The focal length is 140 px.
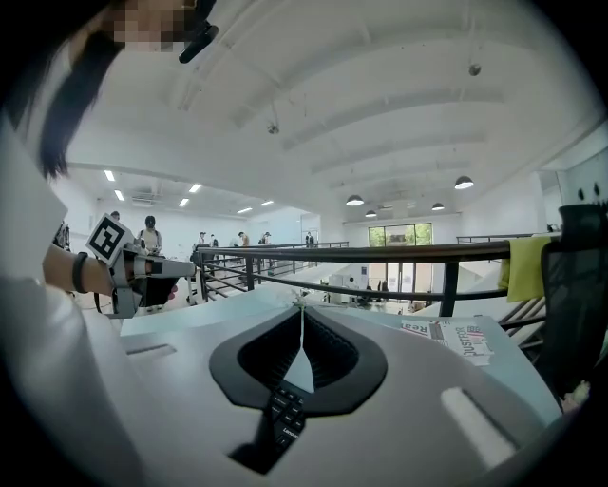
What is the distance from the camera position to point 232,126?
238.2 centimetres

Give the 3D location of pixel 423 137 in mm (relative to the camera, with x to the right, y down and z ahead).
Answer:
(3077, -2604, 2603)

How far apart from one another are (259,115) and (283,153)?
4.946 feet

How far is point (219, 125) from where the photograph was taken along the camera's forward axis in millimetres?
2253

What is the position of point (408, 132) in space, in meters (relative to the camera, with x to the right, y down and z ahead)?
(2.596, -2.635, 2.630)

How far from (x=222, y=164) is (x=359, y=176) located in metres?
4.323

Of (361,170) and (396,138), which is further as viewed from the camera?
(361,170)

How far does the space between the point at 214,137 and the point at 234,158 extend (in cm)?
65.5

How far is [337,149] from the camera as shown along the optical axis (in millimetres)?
3669

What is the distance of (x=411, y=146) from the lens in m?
2.997

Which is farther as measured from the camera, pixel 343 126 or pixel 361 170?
pixel 361 170

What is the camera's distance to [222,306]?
2.010ft

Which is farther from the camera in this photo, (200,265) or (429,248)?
(200,265)

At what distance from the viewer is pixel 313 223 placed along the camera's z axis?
19.550ft

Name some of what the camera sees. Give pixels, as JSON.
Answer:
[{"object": "keys", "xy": [285, 414]}]

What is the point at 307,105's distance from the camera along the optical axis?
2245 mm

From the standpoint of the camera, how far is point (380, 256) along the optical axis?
627 millimetres

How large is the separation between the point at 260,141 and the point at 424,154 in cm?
455.6
